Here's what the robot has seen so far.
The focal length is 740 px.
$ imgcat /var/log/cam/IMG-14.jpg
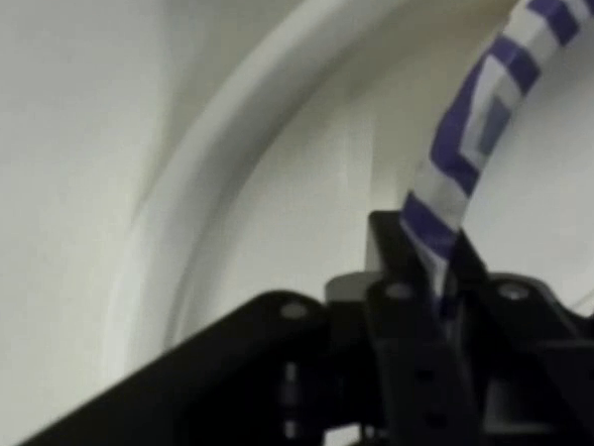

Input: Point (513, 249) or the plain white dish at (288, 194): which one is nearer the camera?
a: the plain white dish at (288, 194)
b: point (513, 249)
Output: a
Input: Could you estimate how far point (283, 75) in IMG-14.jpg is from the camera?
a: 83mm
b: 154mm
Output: b
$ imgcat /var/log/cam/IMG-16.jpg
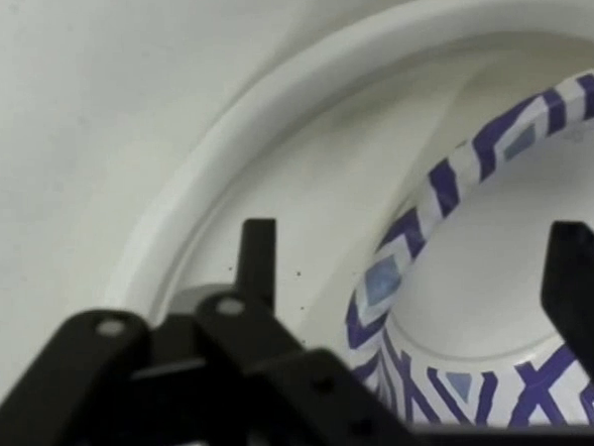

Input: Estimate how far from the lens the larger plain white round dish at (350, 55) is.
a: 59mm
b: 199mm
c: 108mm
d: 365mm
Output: b
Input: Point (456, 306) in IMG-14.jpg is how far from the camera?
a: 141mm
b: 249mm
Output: a
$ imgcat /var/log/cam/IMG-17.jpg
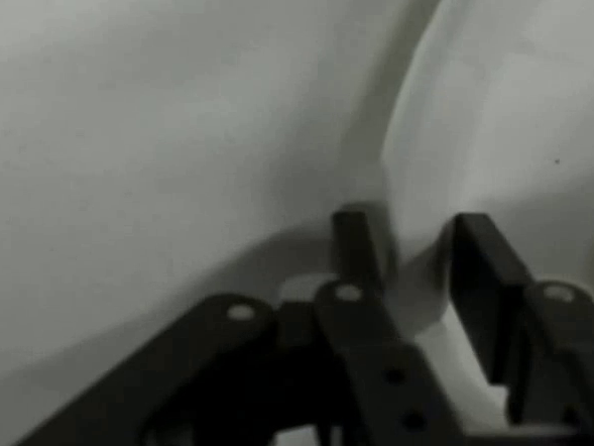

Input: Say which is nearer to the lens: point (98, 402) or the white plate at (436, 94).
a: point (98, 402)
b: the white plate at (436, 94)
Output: a
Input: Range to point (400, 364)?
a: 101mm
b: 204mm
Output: a
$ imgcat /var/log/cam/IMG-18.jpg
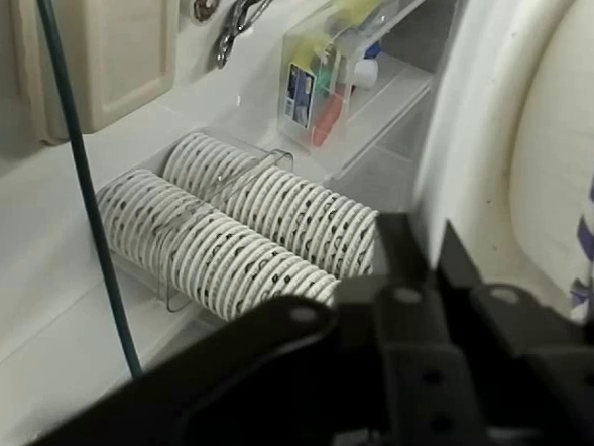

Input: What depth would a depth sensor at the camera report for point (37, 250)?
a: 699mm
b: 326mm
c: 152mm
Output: a
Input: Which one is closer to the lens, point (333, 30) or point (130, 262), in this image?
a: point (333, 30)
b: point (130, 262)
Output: b
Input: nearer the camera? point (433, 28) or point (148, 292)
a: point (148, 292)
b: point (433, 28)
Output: a
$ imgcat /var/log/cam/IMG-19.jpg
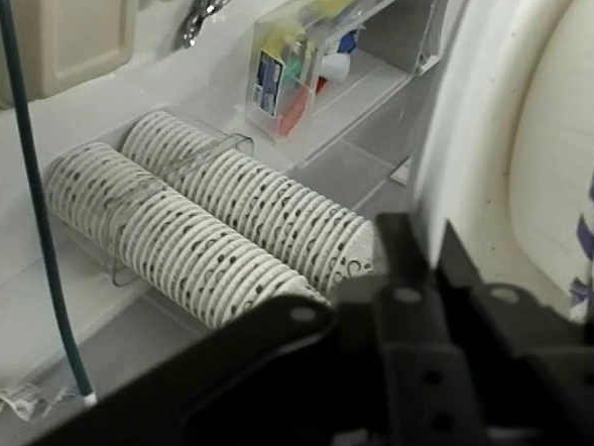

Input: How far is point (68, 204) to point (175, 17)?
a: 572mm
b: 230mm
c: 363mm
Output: b
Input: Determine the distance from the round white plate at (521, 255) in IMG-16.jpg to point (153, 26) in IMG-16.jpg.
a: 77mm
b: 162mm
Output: b
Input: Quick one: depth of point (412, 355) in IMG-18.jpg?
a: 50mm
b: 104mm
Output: b
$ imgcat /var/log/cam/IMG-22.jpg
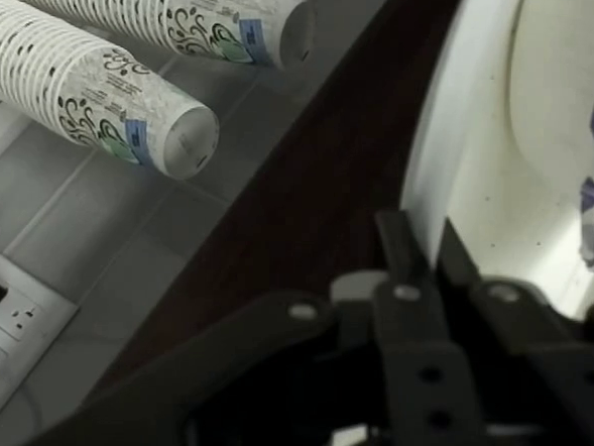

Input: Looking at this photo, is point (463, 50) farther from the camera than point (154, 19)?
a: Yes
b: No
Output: b
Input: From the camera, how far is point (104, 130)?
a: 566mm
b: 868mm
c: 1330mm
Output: a
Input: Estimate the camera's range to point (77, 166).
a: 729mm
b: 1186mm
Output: a
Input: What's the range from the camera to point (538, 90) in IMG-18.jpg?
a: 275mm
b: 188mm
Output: b
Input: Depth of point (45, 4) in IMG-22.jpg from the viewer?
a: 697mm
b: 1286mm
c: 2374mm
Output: a
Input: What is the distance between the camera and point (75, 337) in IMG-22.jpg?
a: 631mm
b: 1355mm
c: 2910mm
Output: a
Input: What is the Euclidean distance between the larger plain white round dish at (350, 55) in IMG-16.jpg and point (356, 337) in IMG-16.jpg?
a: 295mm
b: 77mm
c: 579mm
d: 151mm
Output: b
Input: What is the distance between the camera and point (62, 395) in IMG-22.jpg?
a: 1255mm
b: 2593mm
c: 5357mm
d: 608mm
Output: d
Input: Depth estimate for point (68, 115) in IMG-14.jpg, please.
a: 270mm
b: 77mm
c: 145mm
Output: c
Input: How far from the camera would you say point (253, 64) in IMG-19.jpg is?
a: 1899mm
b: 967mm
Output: b
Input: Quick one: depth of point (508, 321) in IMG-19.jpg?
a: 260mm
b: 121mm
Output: b
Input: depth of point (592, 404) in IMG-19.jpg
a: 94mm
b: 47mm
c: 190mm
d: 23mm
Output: a
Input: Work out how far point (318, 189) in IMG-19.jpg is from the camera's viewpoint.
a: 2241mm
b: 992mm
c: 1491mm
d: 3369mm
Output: b
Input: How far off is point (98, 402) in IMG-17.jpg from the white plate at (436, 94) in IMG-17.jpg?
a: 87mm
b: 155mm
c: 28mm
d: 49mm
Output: a
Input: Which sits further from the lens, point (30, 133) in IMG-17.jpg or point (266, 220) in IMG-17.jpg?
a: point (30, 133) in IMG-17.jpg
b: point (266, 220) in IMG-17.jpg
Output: b
